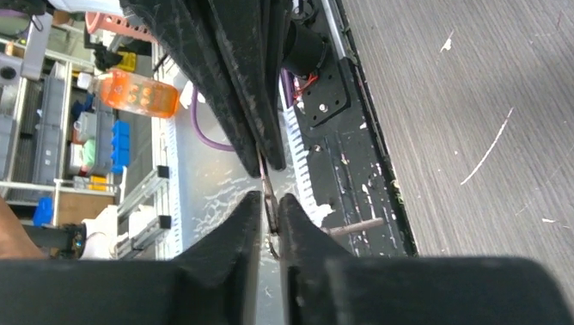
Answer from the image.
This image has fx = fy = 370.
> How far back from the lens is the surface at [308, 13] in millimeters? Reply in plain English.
Depth: 534 mm.
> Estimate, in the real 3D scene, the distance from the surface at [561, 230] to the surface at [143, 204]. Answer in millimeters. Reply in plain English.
I'd say 832 mm.
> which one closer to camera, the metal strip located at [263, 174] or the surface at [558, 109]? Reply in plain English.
That would be the metal strip located at [263, 174].
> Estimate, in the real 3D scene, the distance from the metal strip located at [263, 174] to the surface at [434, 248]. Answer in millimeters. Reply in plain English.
I'd say 270 mm.
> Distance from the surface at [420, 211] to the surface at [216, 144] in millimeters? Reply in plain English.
It comes to 408 mm.
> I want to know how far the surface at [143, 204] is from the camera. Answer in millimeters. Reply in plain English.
902 mm.
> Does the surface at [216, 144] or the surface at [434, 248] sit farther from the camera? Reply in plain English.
The more distant is the surface at [216, 144].
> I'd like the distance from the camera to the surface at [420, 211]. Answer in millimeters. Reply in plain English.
About 376 mm.
